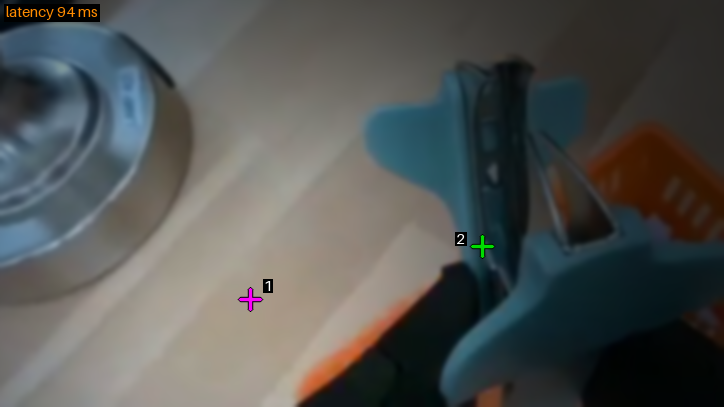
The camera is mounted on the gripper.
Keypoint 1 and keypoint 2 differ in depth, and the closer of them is keypoint 2.
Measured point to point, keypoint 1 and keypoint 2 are 20.8 cm apart.
